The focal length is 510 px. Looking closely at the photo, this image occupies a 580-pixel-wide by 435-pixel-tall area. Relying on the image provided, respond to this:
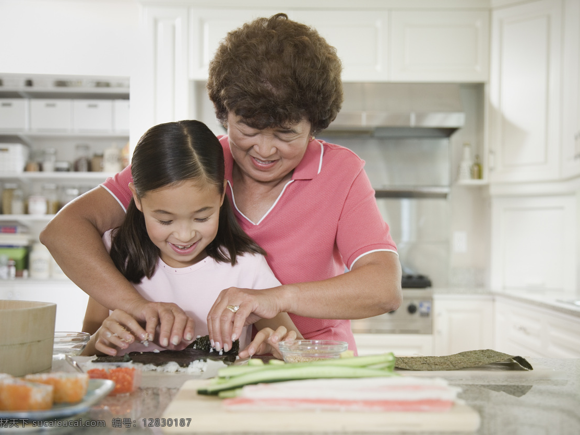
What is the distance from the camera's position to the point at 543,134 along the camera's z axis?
2990 millimetres

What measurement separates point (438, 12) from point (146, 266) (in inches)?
109

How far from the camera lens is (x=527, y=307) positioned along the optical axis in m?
2.68

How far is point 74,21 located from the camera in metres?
3.36

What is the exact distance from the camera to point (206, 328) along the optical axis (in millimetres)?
1233

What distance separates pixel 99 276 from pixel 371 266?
1.96 feet

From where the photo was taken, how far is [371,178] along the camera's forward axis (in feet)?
11.8

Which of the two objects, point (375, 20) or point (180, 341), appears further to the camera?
point (375, 20)

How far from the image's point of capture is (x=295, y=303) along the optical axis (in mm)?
1027

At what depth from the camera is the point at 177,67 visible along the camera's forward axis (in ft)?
10.8

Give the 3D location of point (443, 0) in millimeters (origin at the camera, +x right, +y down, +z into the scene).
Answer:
(978, -1381, 3238)

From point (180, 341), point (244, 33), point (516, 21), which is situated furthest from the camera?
point (516, 21)

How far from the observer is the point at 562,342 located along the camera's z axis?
90.2 inches

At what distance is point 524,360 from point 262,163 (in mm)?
705

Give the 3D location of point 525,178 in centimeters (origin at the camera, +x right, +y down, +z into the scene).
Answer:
(143, -23, 307)

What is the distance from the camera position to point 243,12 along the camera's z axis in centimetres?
327

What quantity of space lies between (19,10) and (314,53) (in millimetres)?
2985

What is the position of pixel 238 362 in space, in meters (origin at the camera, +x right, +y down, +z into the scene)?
(-0.09, 0.25, 0.89)

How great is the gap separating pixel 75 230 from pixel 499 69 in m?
2.90

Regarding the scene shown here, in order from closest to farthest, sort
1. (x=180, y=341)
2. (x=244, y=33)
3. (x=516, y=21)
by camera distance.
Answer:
(x=180, y=341) → (x=244, y=33) → (x=516, y=21)

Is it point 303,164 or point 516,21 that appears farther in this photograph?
point 516,21

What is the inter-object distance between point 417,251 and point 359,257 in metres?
2.50

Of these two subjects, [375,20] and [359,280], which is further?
[375,20]
